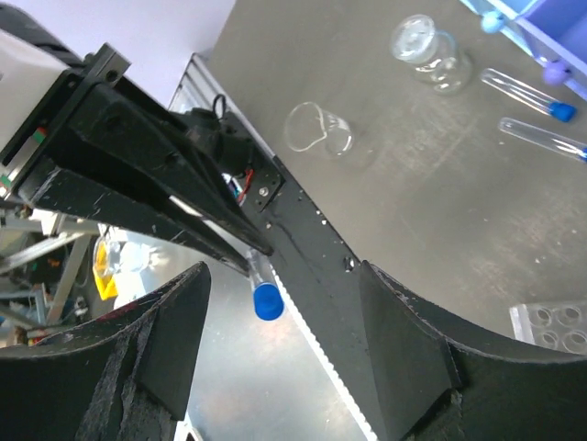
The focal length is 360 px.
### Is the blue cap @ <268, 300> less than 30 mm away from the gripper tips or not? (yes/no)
yes

